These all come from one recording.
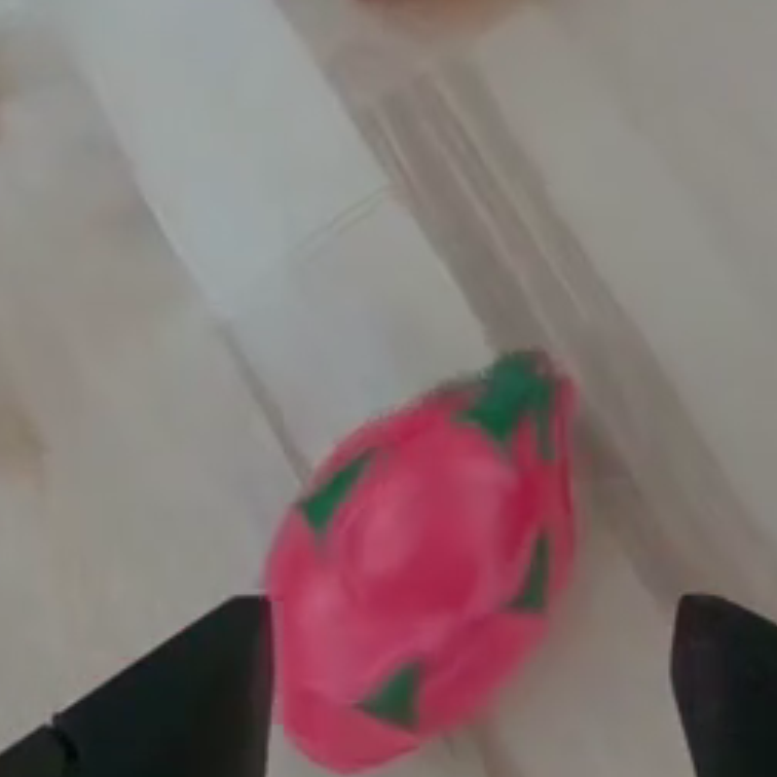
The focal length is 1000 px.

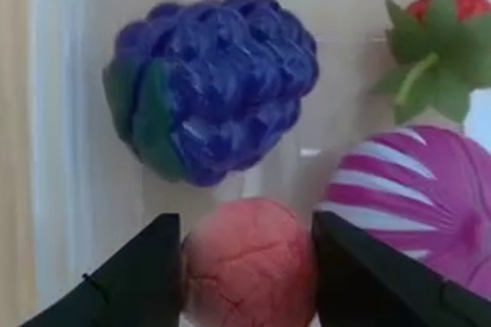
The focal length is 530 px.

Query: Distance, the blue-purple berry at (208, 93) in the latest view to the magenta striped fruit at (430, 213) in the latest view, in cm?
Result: approximately 6 cm
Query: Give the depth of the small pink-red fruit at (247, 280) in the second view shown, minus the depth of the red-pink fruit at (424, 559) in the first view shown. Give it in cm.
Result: -6 cm
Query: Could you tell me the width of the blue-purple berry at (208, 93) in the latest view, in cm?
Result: approximately 6 cm
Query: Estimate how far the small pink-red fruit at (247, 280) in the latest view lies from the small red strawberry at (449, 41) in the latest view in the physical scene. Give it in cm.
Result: approximately 10 cm
